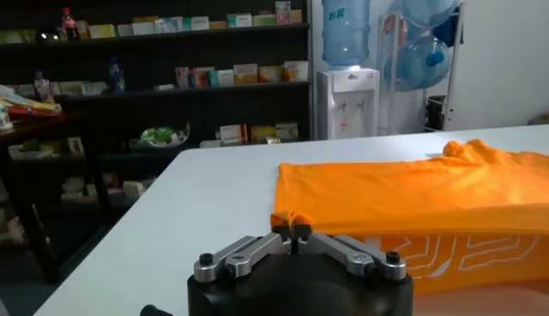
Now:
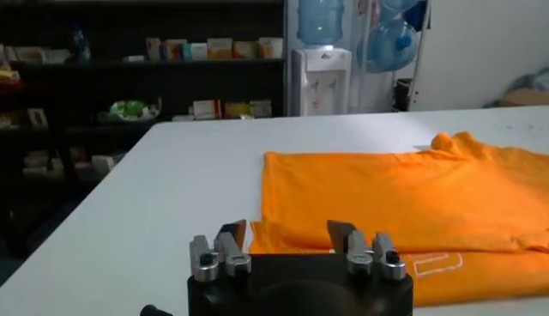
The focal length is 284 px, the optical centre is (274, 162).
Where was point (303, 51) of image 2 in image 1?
[329, 72]
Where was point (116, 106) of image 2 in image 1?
[146, 133]
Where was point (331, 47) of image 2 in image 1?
[358, 67]
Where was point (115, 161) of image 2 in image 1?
[145, 186]
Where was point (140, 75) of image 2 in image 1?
[169, 102]
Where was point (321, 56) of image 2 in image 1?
[348, 76]
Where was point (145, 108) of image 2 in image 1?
[174, 134]
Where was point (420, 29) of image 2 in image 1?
[453, 44]
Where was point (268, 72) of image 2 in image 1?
[294, 95]
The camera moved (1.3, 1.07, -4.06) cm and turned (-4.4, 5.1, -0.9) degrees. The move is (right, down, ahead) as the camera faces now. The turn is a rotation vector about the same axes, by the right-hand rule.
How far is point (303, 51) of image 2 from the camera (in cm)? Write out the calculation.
Match in image 1: (329, 72)
Lens distortion: small
Without the rotation = (329, 72) rotated by (4.4, -5.1, 0.9) degrees = (306, 49)
Disparity in x = 306 - 303 = 3 px, too small to triangulate
Depth by eye ≈ 158.2 cm
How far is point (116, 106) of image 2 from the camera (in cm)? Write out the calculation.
Match in image 1: (146, 133)
Lens distortion: small
Without the rotation = (146, 133) rotated by (4.4, -5.1, 0.9) degrees = (113, 107)
Disparity in x = 113 - 116 = -3 px, too small to triangulate
Depth by eye ≈ 169.4 cm
